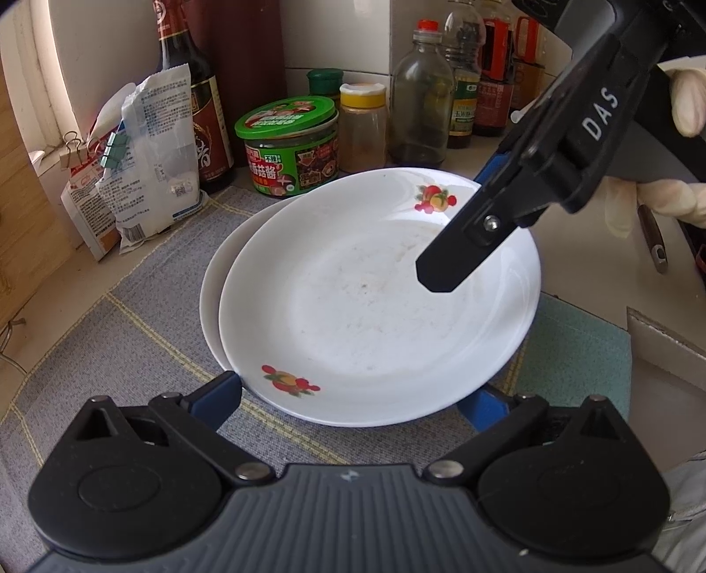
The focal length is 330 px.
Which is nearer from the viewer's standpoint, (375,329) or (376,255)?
(375,329)

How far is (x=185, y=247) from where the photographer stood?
0.894 feet

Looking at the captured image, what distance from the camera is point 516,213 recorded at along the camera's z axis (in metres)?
0.087

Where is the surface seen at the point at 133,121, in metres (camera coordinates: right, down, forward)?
(-0.193, -0.156, 0.216)

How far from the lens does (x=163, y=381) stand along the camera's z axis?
189 mm

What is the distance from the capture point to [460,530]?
0.042m

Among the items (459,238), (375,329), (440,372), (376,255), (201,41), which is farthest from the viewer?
(201,41)

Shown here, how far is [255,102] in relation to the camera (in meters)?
0.320

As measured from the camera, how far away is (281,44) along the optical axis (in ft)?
0.995

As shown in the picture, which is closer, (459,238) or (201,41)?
(459,238)

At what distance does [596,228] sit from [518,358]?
8.96 inches

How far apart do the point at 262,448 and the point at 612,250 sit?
0.372 meters

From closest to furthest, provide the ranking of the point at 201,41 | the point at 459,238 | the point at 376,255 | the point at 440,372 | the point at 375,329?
the point at 459,238
the point at 440,372
the point at 375,329
the point at 376,255
the point at 201,41

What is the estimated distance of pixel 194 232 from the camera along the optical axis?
287 millimetres

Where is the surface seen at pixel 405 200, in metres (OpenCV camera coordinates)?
(0.037, -0.064, 0.213)

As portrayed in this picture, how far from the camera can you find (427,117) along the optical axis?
11.92 inches

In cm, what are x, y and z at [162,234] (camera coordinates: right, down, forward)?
(-19.1, -6.3, 29.3)

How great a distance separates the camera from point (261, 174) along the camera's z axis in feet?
0.988

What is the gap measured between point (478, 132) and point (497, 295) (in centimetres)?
38.6

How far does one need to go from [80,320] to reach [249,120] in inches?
10.02

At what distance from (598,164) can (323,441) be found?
0.173 m

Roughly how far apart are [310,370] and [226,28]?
0.347 metres

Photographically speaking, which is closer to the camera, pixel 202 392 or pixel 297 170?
pixel 202 392
